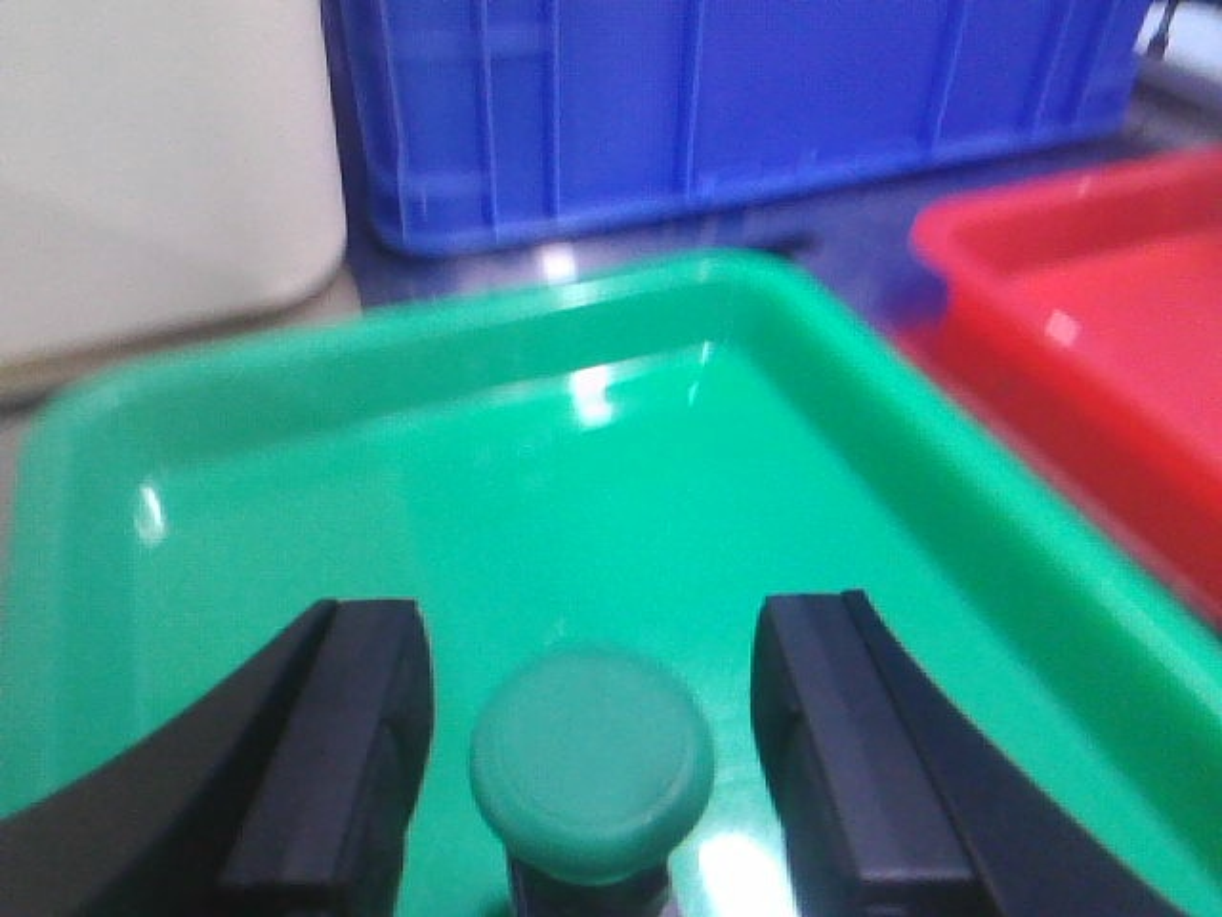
In image terms, the vertical direction the red tray at (1100, 411) must move to reach the blue crate at (520, 119) is up.
In the frame, the green tray at (621, 457) relative to the red tray at (1100, 411) is on the left.
Compared with the red tray at (1100, 411), the green button sits to the left in the photo.
If the red tray at (1100, 411) were picked up and set down at the blue crate at (520, 119), it would have traveled across the image to the left.
toward the green button, the camera-relative depth direction for the green tray at (621, 457): closer
For the green button versus the blue crate at (520, 119) in the camera frame, the vertical direction is down.
the depth move for the green button to reach the red tray at (1100, 411), relative to the camera, is farther
Camera depth of the blue crate at (520, 119) relative to the green button: farther.
